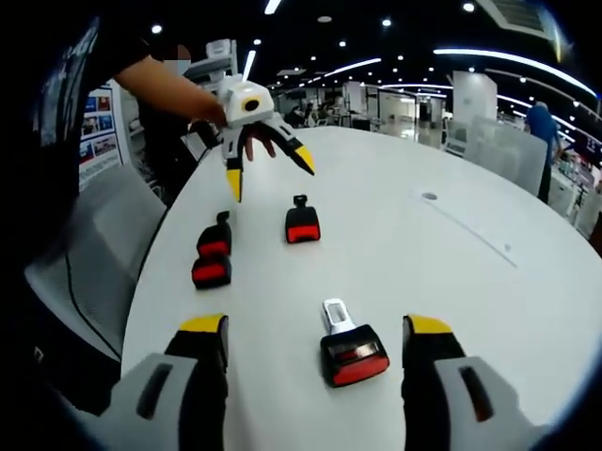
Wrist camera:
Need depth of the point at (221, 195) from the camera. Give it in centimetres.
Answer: About 48.1 centimetres from the camera.
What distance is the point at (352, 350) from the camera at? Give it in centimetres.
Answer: Maybe 12.8 centimetres.
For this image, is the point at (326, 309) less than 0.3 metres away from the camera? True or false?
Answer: True.
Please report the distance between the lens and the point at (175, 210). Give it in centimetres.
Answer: The depth is 44.2 centimetres.
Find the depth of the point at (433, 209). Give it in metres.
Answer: It's about 0.347 metres away.
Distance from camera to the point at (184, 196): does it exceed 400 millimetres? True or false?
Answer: True.
